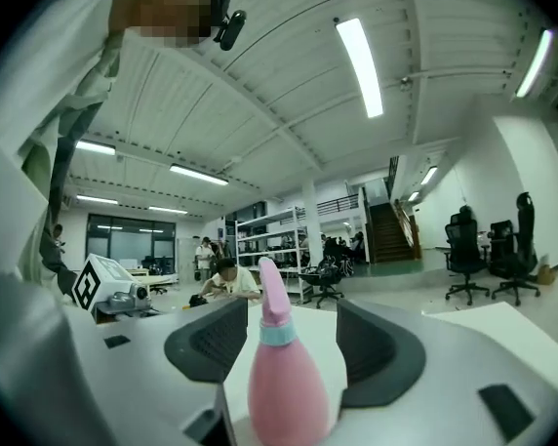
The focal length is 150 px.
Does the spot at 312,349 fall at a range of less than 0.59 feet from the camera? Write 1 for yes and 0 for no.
0
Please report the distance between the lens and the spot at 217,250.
15.2 feet
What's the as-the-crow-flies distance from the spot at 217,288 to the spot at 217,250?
10.7 feet
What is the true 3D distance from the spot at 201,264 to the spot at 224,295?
10.1 feet
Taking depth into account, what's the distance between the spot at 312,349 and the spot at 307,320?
0.9 feet
